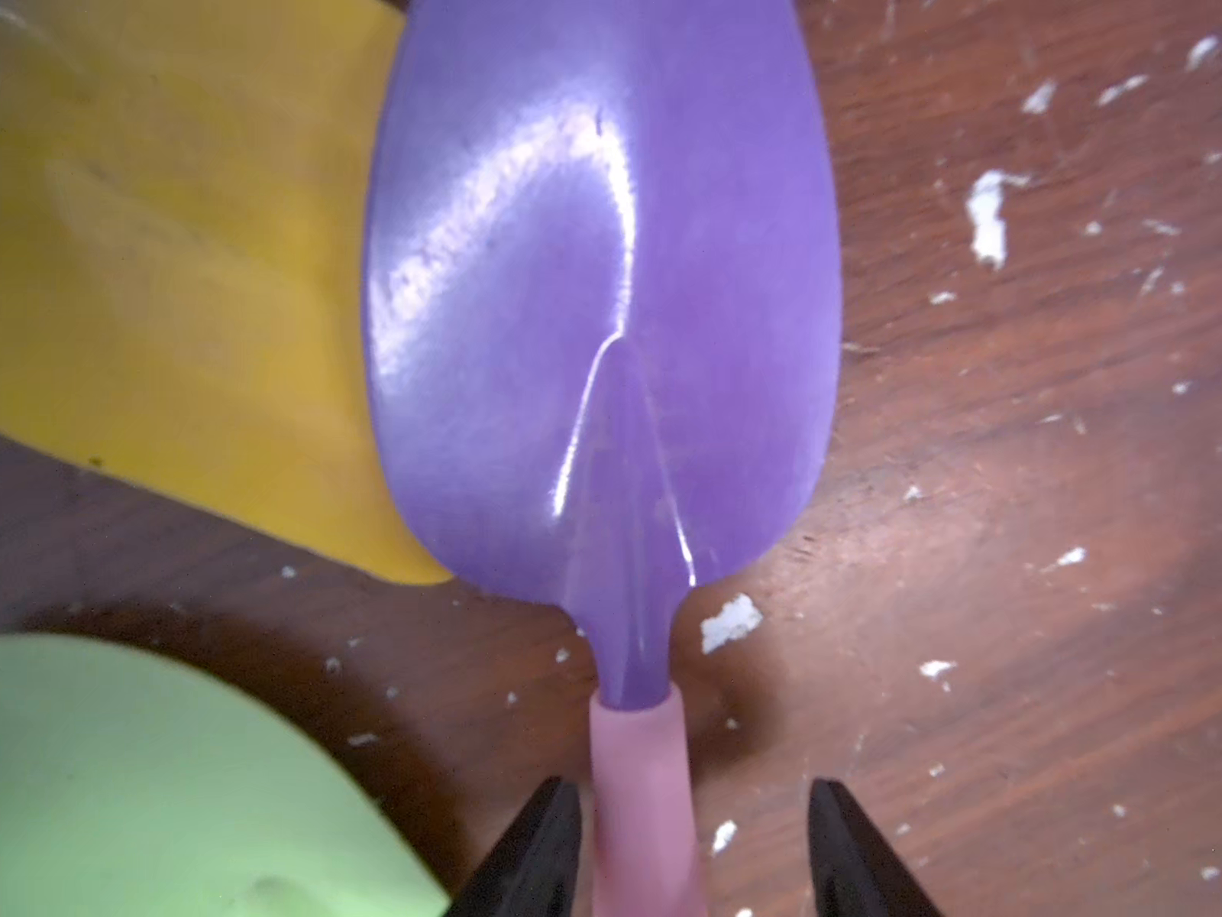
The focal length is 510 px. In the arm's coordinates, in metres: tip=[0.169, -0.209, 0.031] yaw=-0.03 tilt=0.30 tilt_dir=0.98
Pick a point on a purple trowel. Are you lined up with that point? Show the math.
Purple trowel: pixel (604, 319)
Where the gripper would land: (687, 787)
Offset right in the picture ≈ -0.012 m
Offset up in the picture ≈ 0.077 m
Picture right, in the arm's axes = (cos(yaw), sin(yaw)) = (cos(-0.03), sin(-0.03)) = (1.000, -0.030)
Picture up, in the arm's axes = (-sin(yaw), cos(yaw)) = (0.030, 1.000)
Move = offset right · picture right + offset up · picture up = -0.012 · (1.000, -0.030) + 0.077 · (0.030, 1.000) = (-0.010, 0.077) m
New position = tip + move = (0.169, -0.209) + (-0.010, 0.077) = (0.159, -0.132) m
Length of the move = √((-0.010)² + 0.077²) = 0.078 m
Lined up (within 0.02 m)? 0.078 ≥ 0.02, so no
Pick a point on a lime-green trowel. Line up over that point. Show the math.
Lime-green trowel: pixel (111, 777)
Where the gripper would land: (687, 787)
Offset right in the picture ≈ -0.100 m
Offset up in the picture ≈ 0.006 m
Picture right, in the arm's axes = (cos(yaw), sin(yaw)) = (cos(-0.03), sin(-0.03)) = (1.000, -0.030)
Picture up, in the arm's axes = (-sin(yaw), cos(yaw)) = (0.030, 1.000)
Move = offset right · picture right + offset up · picture up = -0.100 · (1.000, -0.030) + 0.006 · (0.030, 1.000) = (-0.100, 0.009) m
New position = tip + move = (0.169, -0.209) + (-0.100, 0.009) = (0.069, -0.200) m
Length of the move = √((-0.100)² + 0.009²) = 0.100 m
Lined up before moving (within 0.02 m)? 0.100 ≥ 0.02, so no
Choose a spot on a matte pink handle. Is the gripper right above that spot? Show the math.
Matte pink handle: pixel (638, 792)
Where the gripper would land: (687, 787)
Offset right in the picture ≈ -0.009 m
Offset up in the picture ≈ 0.004 m
Picture right, in the arm's axes = (cos(yaw), sin(yaw)) = (cos(-0.03), sin(-0.03)) = (1.000, -0.030)
Picture up, in the arm's axes = (-sin(yaw), cos(yaw)) = (0.030, 1.000)
Move = offset right · picture right + offset up · picture up = -0.009 · (1.000, -0.030) + 0.004 · (0.030, 1.000) = (-0.009, 0.004) m
New position = tip + move = (0.169, -0.209) + (-0.009, 0.004) = (0.160, -0.205) m
Length of the move = √((-0.009)² + 0.004²) = 0.010 m
Lined up (within 0.02 m)? 0.010 < 0.02, so yes
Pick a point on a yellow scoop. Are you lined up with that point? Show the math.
Yellow scoop: pixel (169, 277)
Where the gripper would land: (687, 787)
Offset right in the picture ≈ -0.073 m
Offset up in the picture ≈ 0.083 m
Picture right, in the arm's axes = (cos(yaw), sin(yaw)) = (cos(-0.03), sin(-0.03)) = (1.000, -0.030)
Picture up, in the arm's axes = (-sin(yaw), cos(yaw)) = (0.030, 1.000)
Move = offset right · picture right + offset up · picture up = -0.073 · (1.000, -0.030) + 0.083 · (0.030, 1.000) = (-0.071, 0.085) m
New position = tip + move = (0.169, -0.209) + (-0.071, 0.085) = (0.098, -0.124) m
Length of the move = √((-0.071)² + 0.085²) = 0.111 m
Lined up (within 0.02 m)? 0.111 ≥ 0.02, so no
